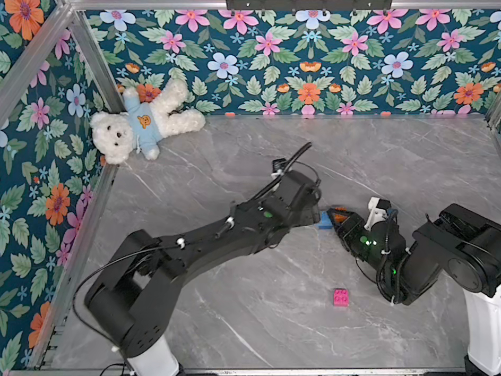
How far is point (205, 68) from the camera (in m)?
1.119
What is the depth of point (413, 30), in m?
1.037
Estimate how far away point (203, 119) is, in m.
1.156
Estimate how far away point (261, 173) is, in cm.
109.2
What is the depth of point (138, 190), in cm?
106.2
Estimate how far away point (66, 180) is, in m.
0.988
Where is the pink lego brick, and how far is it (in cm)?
(342, 297), 85.8 cm
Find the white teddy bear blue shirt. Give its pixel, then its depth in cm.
(139, 127), 109.9 cm
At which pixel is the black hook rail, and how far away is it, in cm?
(325, 4), 93.1 cm
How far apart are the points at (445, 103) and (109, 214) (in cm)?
103.7
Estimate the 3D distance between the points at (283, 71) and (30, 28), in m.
0.617
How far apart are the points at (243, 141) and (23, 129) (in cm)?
54.7
